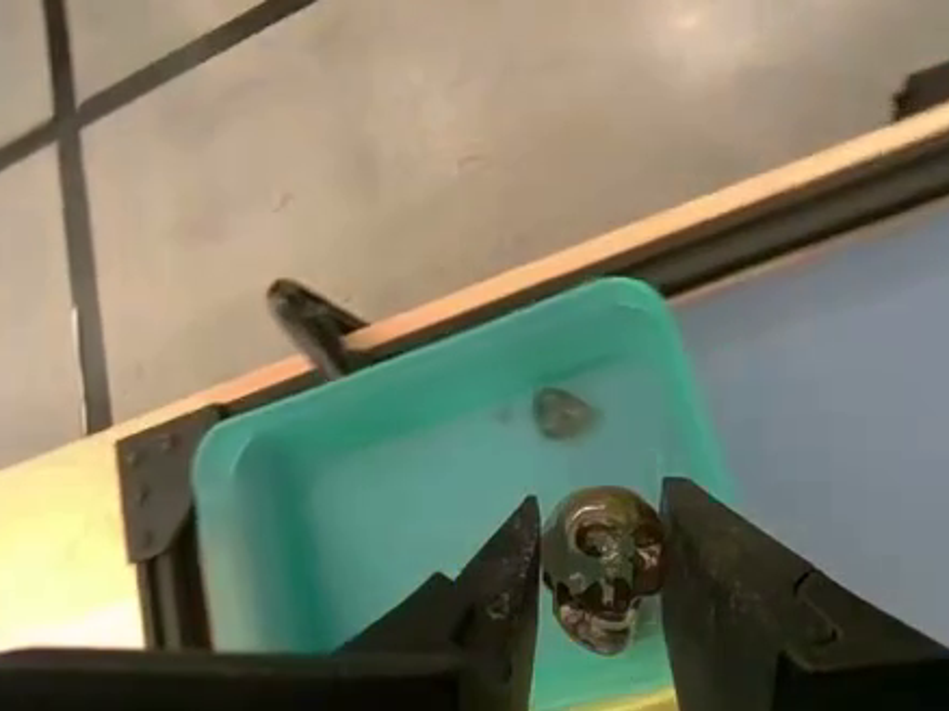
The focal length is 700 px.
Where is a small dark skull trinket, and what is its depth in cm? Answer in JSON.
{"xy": [599, 573], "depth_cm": 9.8}
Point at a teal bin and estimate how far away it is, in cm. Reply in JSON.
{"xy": [436, 469], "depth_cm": 30.0}
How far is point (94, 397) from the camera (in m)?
1.41
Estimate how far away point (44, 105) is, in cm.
161.7
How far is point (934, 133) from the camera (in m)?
0.25
